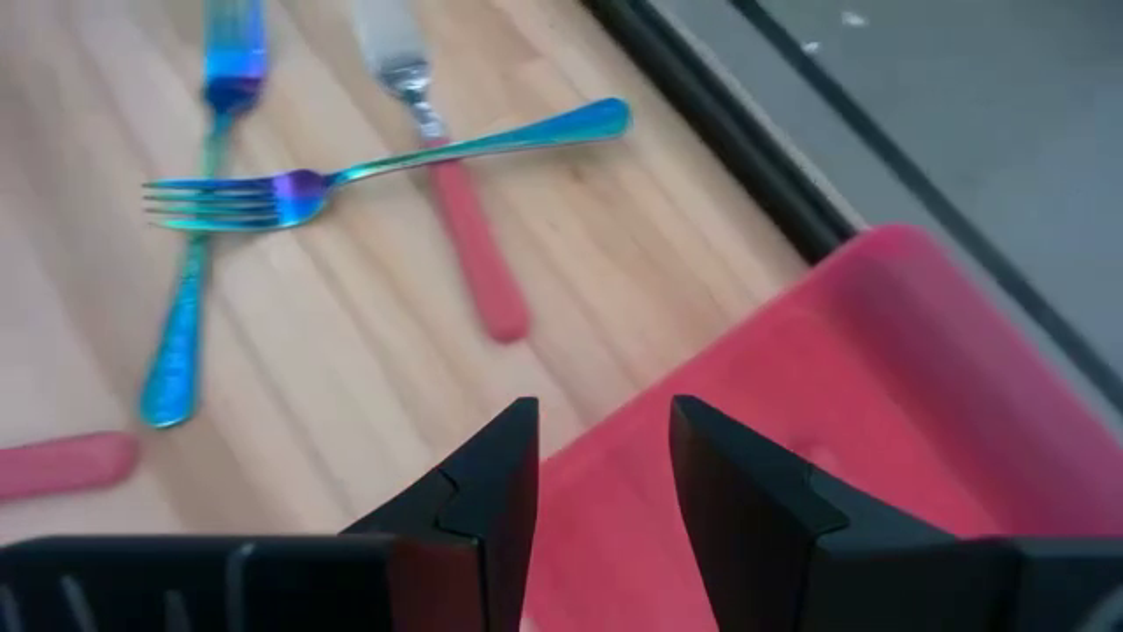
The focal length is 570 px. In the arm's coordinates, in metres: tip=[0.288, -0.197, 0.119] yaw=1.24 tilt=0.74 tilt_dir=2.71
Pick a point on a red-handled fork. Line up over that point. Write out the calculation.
Red-handled fork: at (388, 32)
Spot straight below the gripper: (556, 481)
Gap right in the picture ~ -0.088 m
Gap up in the picture ~ 0.215 m
Picture right, in the arm's axes = (cos(yaw), sin(yaw)) = (cos(1.24), sin(1.24)) = (0.325, 0.946)
Picture up, in the arm's axes = (-sin(yaw), cos(yaw)) = (-0.946, 0.325)
Move = gap right * picture right + gap up * picture up = -0.088 * (0.325, 0.946) + 0.215 * (-0.946, 0.325) = (-0.232, -0.013) m
Target = tip + move = (0.288, -0.197) + (-0.232, -0.013) = (0.056, -0.210) m
Length of the move = sqrt((-0.232)**2 + (-0.013)**2) = 0.232 m
Lined up before moving (within 0.02 m)? 0.232 >= 0.02, so no
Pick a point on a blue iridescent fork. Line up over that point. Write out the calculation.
Blue iridescent fork: at (274, 202)
Spot straight below the gripper: (556, 481)
Gap right in the picture ~ -0.123 m
Gap up in the picture ~ 0.112 m
Picture right, in the arm's axes = (cos(yaw), sin(yaw)) = (cos(1.24), sin(1.24)) = (0.325, 0.946)
Picture up, in the arm's axes = (-sin(yaw), cos(yaw)) = (-0.946, 0.325)
Move = gap right * picture right + gap up * picture up = -0.123 * (0.325, 0.946) + 0.112 * (-0.946, 0.325) = (-0.146, -0.080) m
Target = tip + move = (0.288, -0.197) + (-0.146, -0.080) = (0.142, -0.277) m
Length of the move = sqrt((-0.146)**2 + (-0.080)**2) = 0.166 m
Lined up before moving (within 0.02 m)? 0.166 >= 0.02, so no
